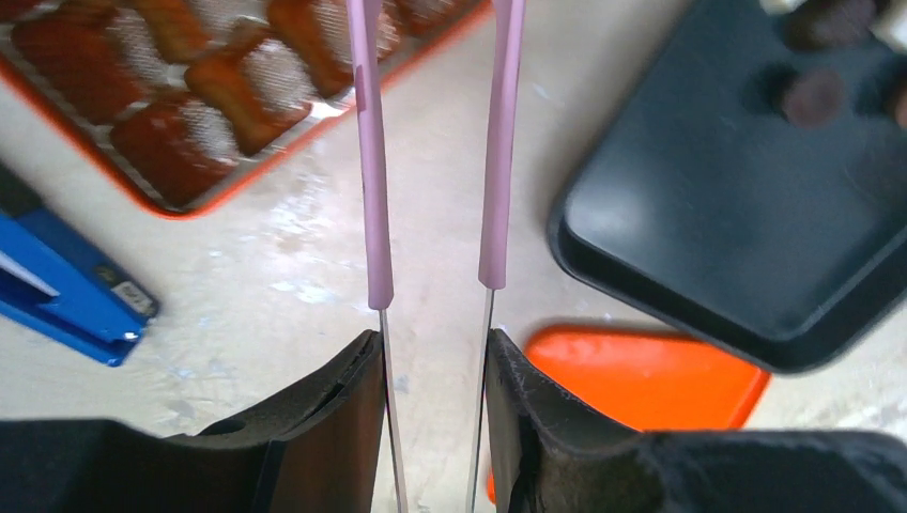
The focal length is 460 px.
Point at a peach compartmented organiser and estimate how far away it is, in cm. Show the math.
Pixel: (190, 88)
Endpoints: (36, 109), (348, 109)
Size in pixels = 348 − 36 = 312 px
Physical size ≈ 11.8 cm
Depth = focal length × physical size ÷ size in pixels = 460 × 11.8 ÷ 312 = 17.4 cm
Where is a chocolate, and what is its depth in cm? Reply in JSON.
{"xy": [811, 104], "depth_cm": 24.6}
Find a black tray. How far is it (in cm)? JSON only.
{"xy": [728, 216], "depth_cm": 27.9}
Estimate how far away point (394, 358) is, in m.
0.315
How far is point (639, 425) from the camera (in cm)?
35.7
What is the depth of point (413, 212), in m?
0.265
